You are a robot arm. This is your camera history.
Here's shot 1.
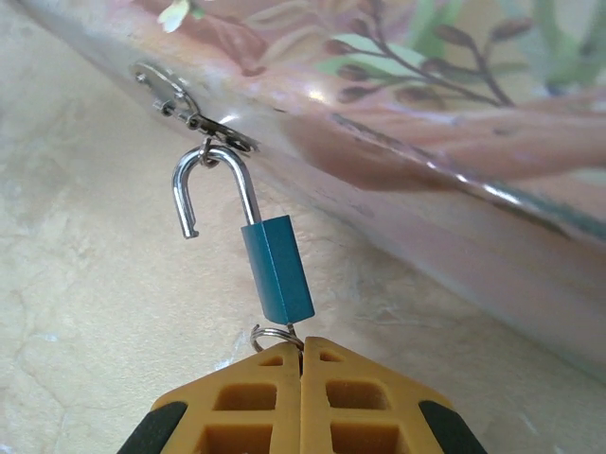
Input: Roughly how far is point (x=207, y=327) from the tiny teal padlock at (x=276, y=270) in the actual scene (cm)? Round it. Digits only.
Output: 7
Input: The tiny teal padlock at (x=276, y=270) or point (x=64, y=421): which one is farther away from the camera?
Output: point (x=64, y=421)
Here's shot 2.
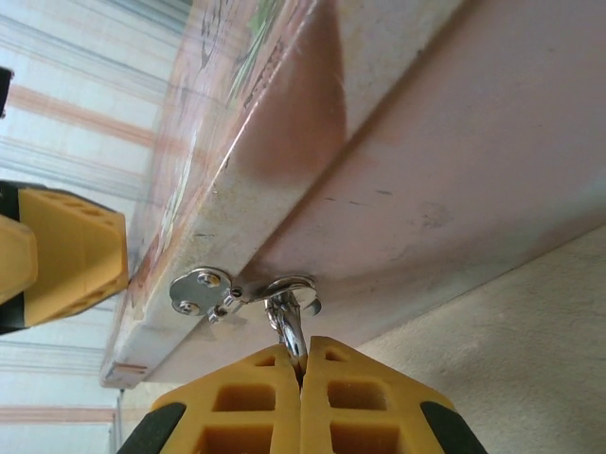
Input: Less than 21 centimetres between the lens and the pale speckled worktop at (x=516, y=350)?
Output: Yes
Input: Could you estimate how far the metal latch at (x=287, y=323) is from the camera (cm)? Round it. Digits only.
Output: 9
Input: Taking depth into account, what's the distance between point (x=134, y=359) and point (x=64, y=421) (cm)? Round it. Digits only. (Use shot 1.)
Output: 4
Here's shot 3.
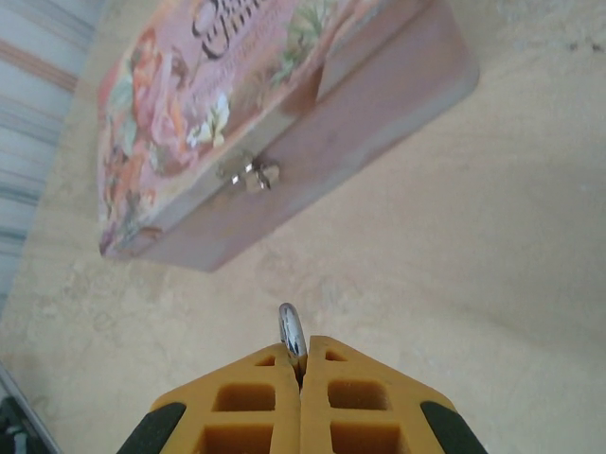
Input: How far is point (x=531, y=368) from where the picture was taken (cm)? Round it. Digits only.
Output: 16
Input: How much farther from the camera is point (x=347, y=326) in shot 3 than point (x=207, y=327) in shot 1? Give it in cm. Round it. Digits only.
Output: 7
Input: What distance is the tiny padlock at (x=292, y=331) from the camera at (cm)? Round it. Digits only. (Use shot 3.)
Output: 9
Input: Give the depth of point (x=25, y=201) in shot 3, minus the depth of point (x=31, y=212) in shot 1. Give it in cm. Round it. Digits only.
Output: 45
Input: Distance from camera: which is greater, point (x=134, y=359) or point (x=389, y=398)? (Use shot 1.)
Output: point (x=134, y=359)
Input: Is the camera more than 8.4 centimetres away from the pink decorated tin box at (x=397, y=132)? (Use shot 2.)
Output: No
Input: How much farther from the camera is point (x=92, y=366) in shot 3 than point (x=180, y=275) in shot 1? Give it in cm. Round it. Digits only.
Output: 23
